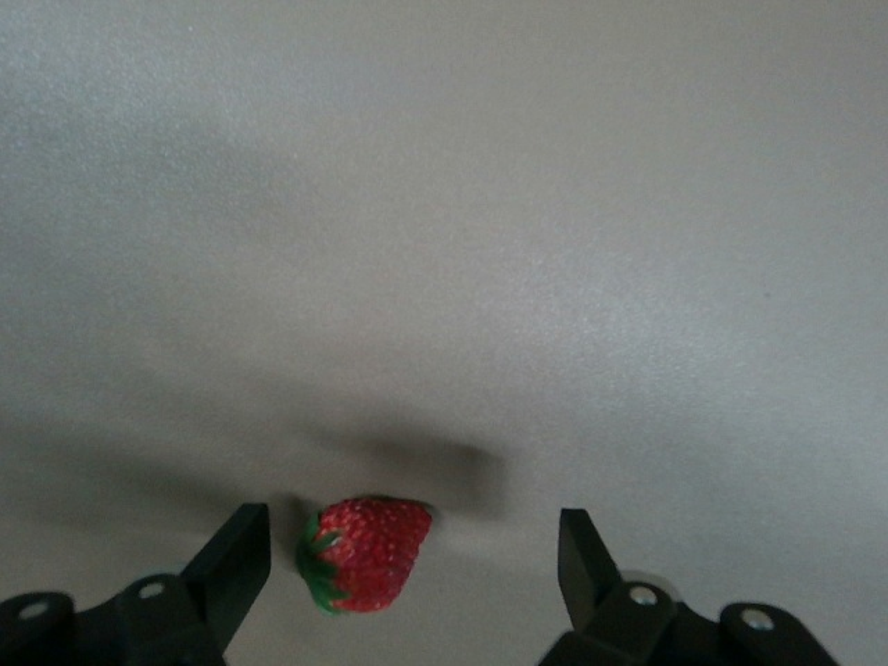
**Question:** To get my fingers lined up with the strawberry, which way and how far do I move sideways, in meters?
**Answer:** 0.014 m to the left or so.

